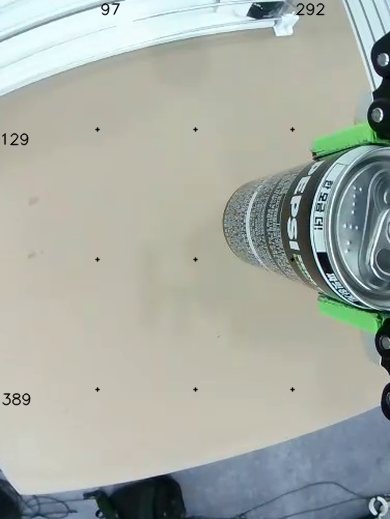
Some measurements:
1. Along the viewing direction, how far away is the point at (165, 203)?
15.3 inches or so.
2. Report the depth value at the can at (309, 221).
It's about 4.4 inches away.
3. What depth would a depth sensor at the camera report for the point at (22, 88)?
14.0 inches or so.
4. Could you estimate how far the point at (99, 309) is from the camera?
Depth: 15.7 inches.
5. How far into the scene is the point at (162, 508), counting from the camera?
Roughly 49.6 inches from the viewpoint.
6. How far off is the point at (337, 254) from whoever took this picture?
I'd say 4.1 inches.
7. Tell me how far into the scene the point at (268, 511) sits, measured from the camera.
The depth is 59.2 inches.
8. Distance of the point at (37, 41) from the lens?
It's about 13.4 inches away.
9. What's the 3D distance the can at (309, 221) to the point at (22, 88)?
14.8 inches
